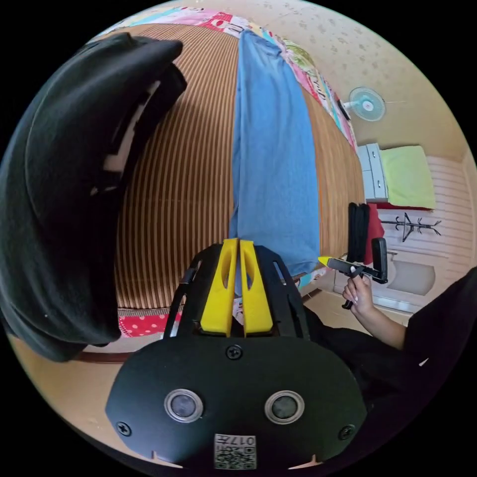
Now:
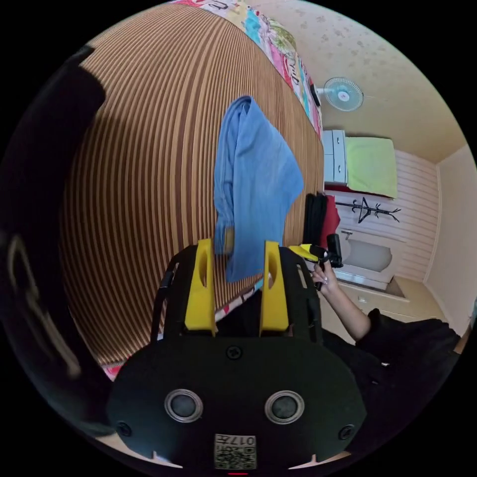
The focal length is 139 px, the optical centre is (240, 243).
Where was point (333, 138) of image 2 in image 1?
[368, 153]
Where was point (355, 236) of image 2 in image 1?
[399, 257]
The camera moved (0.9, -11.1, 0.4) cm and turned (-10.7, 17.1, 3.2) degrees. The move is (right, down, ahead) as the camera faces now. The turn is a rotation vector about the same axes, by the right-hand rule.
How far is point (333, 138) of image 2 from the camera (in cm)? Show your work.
In image 1: (368, 153)
Lens distortion: too large to triangulate
Estimated depth ≈ 165.4 cm
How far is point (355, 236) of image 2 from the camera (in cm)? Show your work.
In image 1: (399, 257)
Lens distortion: too large to triangulate
Estimated depth ≈ 218.6 cm
